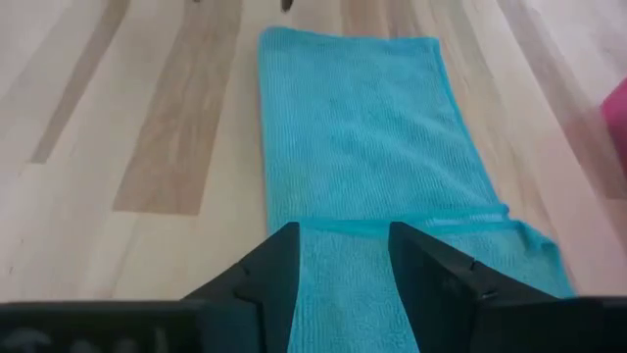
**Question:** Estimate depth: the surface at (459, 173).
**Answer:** It's roughly 213 millimetres from the lens.

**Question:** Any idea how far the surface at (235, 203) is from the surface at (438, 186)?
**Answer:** About 127 millimetres.

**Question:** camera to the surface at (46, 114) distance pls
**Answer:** 194 millimetres, roughly.

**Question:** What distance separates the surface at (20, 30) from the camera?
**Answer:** The depth is 227 millimetres.

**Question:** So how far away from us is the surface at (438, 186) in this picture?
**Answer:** Maybe 204 millimetres.

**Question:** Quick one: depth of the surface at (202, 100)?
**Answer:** That's 216 millimetres.

